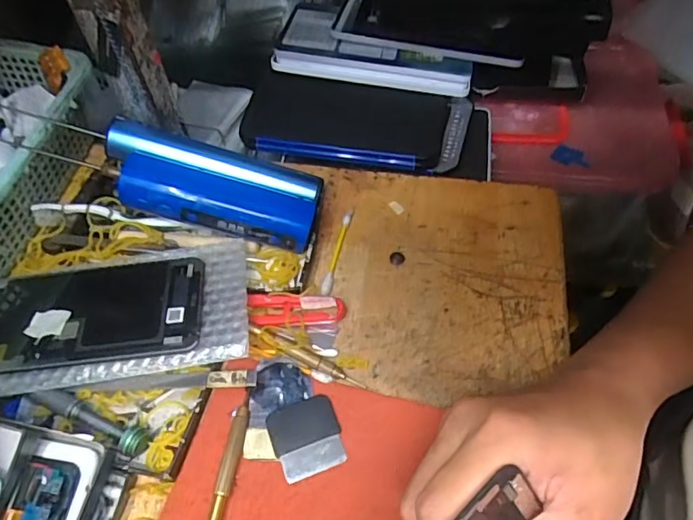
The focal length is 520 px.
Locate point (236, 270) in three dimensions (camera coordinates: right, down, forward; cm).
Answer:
(-7.4, 0.7, 34.9)

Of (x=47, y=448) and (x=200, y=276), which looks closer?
(x=47, y=448)

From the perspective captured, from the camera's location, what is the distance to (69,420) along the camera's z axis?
305mm

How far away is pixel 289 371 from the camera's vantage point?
12.73 inches

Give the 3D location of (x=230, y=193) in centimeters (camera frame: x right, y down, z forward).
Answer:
(-7.9, -4.5, 35.4)

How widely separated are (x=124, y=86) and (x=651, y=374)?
1.179ft

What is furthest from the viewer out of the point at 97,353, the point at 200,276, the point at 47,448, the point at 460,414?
the point at 200,276

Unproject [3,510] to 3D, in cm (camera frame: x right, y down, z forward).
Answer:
(-17.0, 12.4, 26.0)

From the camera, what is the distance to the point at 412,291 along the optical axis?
14.17 inches

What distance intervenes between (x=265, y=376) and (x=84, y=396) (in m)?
0.110

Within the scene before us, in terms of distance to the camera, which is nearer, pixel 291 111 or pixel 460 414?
pixel 460 414

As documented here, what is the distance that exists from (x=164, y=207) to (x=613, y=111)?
40.4cm

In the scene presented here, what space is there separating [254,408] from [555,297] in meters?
0.207

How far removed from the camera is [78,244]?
36.8 cm

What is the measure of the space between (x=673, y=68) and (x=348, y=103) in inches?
13.33

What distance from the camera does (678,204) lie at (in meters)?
0.479

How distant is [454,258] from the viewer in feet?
1.218

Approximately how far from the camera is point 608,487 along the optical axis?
22.4 cm

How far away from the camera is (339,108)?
491 mm

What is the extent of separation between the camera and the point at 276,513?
0.281 meters

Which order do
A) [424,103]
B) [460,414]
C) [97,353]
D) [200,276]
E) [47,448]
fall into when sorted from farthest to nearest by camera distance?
[424,103]
[200,276]
[97,353]
[47,448]
[460,414]

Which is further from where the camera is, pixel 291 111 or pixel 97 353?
pixel 291 111

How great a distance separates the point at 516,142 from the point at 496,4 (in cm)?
11.6
